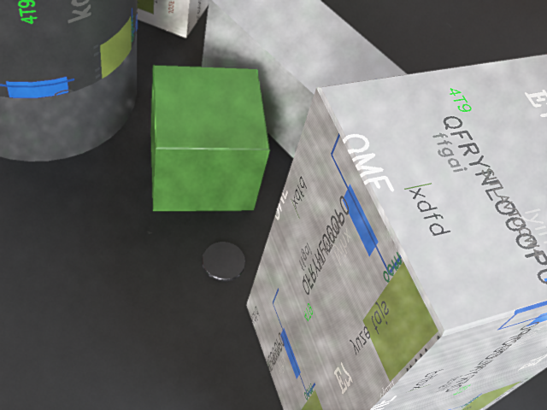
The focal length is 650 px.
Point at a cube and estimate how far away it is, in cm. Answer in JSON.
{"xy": [207, 138], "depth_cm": 25.2}
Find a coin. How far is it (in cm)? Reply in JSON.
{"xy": [223, 261], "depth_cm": 27.1}
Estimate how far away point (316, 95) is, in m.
0.162
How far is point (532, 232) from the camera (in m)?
0.146
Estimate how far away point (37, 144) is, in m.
0.276
